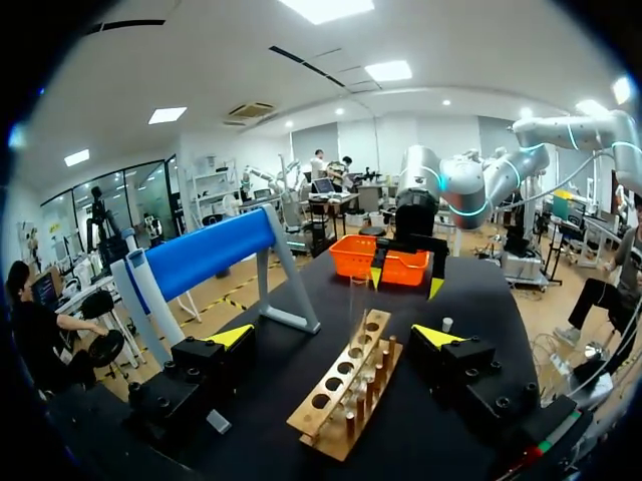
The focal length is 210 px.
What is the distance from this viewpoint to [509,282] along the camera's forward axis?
1.555 metres

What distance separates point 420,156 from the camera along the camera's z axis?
1.418 feet

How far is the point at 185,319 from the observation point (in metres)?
1.640

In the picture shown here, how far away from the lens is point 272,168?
5.626 m

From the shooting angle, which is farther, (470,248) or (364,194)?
(364,194)

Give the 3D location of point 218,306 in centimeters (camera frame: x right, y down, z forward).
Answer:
(-112.2, 54.9, 185.9)

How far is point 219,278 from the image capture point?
2440mm

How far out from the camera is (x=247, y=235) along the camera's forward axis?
0.329 meters

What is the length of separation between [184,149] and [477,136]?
667.3cm

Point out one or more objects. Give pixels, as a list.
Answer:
- rack (345, 397)

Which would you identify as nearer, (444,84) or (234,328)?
(234,328)

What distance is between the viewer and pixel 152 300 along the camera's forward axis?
0.547 feet

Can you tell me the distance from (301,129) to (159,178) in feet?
13.918

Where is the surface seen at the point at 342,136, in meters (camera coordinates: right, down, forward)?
(0.303, -3.032, 5.067)

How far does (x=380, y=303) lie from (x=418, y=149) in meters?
0.397

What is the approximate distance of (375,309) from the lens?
49.4 centimetres

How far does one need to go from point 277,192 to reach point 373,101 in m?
2.762

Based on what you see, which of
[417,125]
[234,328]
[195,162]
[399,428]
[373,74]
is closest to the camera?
[399,428]
